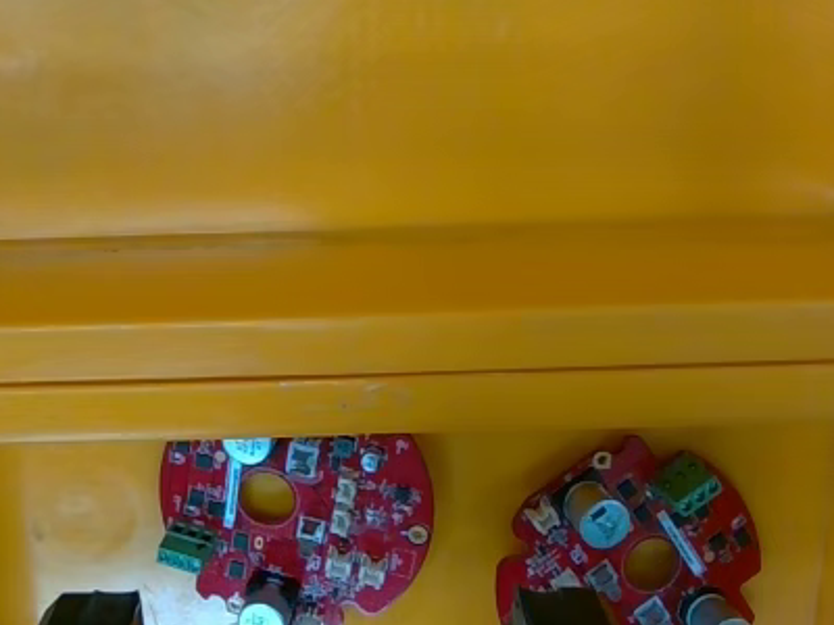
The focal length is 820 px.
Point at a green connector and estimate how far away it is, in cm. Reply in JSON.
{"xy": [687, 484], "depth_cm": 26.1}
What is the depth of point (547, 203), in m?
0.250
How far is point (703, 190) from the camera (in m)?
0.248
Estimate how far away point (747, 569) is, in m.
0.274
